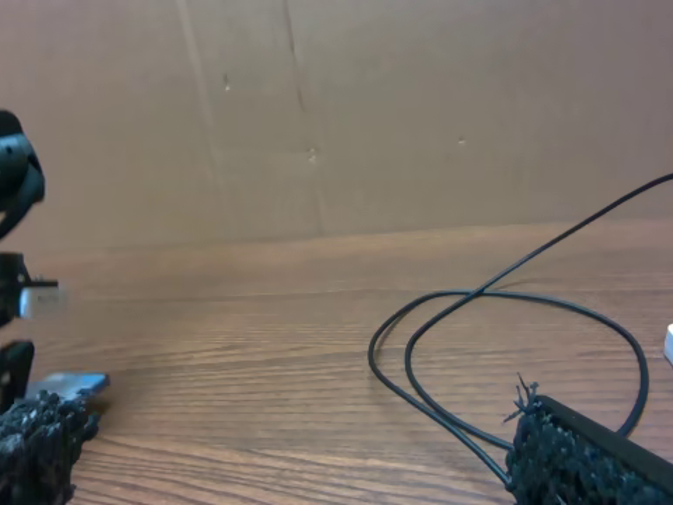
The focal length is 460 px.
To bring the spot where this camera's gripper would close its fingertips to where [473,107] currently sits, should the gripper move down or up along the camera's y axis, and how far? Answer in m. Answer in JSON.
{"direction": "up", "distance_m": 0.206}

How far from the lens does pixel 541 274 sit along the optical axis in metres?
0.479

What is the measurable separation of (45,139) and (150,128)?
0.195m

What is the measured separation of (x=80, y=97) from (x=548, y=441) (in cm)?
74.0

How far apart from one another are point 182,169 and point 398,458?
51.3 cm

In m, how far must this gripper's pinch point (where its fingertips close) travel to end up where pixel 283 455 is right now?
0.248

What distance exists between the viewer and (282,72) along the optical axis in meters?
0.573

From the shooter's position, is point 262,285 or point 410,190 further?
point 410,190

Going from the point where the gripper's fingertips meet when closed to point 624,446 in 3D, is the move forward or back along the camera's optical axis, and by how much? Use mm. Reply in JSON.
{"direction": "back", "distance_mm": 20}

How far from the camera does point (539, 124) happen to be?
54.4 cm

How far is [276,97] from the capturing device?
0.587m

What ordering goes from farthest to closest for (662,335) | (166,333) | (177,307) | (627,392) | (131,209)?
(131,209)
(177,307)
(166,333)
(662,335)
(627,392)

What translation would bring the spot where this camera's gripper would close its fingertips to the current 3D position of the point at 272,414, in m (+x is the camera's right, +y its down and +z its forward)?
(-0.043, 0.092, 0.259)

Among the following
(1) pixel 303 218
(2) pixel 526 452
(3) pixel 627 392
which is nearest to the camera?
(2) pixel 526 452

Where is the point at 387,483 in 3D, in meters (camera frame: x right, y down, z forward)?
(0.031, 0.144, 0.288)

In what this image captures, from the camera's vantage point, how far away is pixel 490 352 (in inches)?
15.04

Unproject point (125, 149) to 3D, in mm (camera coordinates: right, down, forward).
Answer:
(-319, -156, 661)

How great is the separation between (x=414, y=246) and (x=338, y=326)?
0.593 ft

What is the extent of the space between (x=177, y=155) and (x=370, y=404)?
47.3 centimetres

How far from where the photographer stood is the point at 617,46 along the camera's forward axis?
0.497 m

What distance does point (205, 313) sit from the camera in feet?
1.663

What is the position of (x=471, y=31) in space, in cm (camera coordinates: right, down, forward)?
(15.0, -24.6, 51.6)

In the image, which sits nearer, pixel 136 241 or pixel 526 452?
pixel 526 452

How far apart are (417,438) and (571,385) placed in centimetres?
12.0

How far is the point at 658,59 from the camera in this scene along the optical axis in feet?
1.628

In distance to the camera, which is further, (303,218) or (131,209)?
(131,209)

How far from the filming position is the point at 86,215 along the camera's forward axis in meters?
0.727
